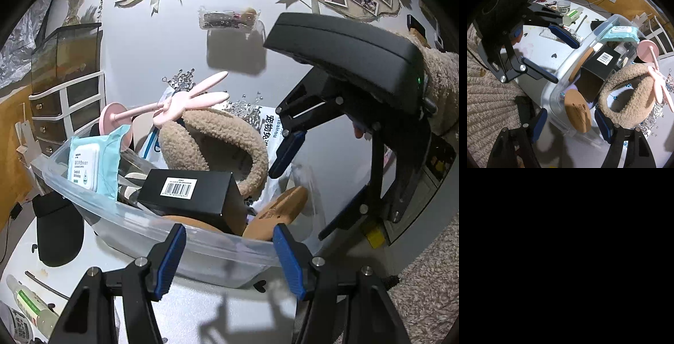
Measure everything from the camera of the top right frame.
Question: How far into the scene is point x=511, y=57, counting from the camera?
[A] 0.13 metres [B] 0.07 metres
Answer: [B] 0.07 metres

Question: the depth at the blurred cork disc at x=578, y=111?
[A] 0.09 metres [B] 0.15 metres [C] 0.23 metres
Answer: [B] 0.15 metres

Question: How far does the camera sit from the black box at x=597, y=67?
[A] 0.12 metres [B] 0.25 metres
Answer: [A] 0.12 metres

